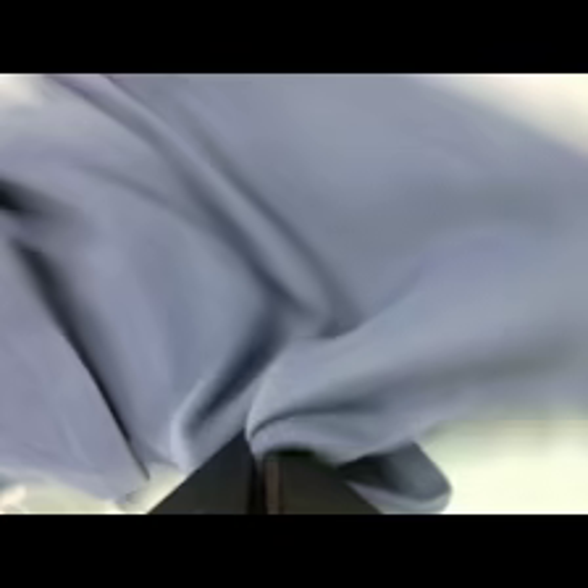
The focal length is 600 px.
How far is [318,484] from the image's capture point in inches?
5.78
